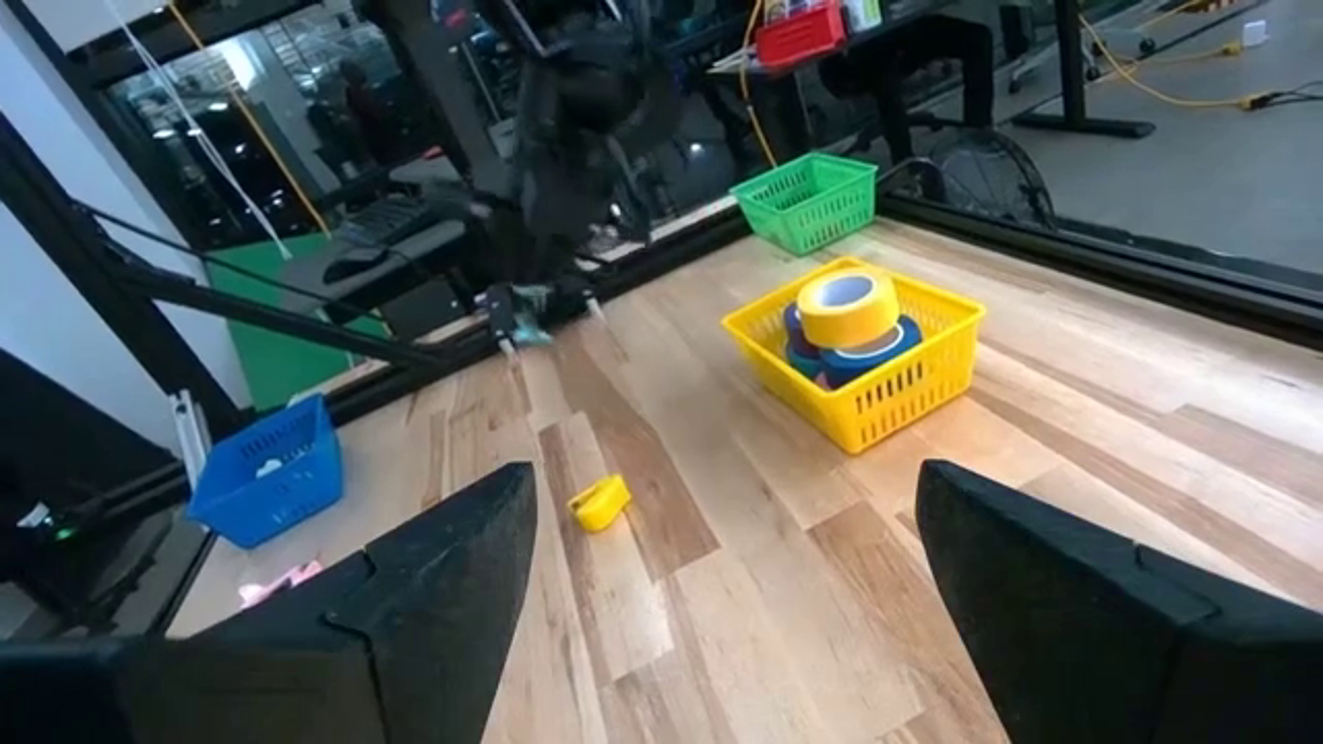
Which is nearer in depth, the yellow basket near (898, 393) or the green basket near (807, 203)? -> the yellow basket
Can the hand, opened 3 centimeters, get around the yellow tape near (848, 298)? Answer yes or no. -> no
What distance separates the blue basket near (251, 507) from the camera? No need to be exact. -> 57 centimeters
